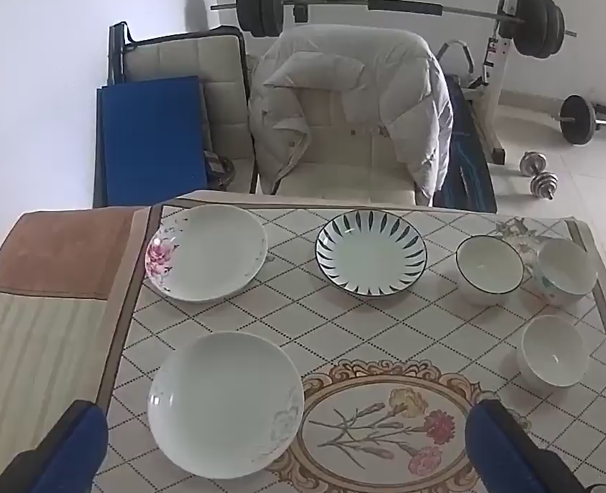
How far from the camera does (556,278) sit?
0.640 m

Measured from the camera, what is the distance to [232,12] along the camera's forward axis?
2109 millimetres

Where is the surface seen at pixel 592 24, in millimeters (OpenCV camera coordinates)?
(1676, -1306, 1893)

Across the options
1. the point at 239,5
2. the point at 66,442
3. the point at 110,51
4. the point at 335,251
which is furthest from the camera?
the point at 239,5

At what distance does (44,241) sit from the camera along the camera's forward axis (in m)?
0.776

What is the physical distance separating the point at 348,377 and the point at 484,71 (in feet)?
6.842

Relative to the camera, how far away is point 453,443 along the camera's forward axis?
51.4 cm

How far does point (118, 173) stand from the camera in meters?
1.160

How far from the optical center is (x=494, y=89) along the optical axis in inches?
80.58

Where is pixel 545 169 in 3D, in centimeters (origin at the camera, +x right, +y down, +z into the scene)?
(124.8, -41.2, 199.1)

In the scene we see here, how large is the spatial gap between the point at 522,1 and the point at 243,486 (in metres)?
2.129

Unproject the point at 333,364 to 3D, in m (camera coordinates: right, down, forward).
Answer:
(0.043, 0.165, 0.600)

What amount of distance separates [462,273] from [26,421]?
0.704 metres

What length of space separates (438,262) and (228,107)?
85.9cm

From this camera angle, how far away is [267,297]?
0.679 m

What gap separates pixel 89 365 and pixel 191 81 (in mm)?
885

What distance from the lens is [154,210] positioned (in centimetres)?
81.0

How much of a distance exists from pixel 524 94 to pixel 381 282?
228.8cm

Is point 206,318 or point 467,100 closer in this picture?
point 206,318

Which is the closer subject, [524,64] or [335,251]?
[335,251]

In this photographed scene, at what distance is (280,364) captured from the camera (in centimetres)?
58.6

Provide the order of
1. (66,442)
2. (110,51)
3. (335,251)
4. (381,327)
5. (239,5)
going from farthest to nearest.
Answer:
(239,5) > (110,51) > (335,251) > (381,327) > (66,442)

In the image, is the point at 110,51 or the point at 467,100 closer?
the point at 110,51
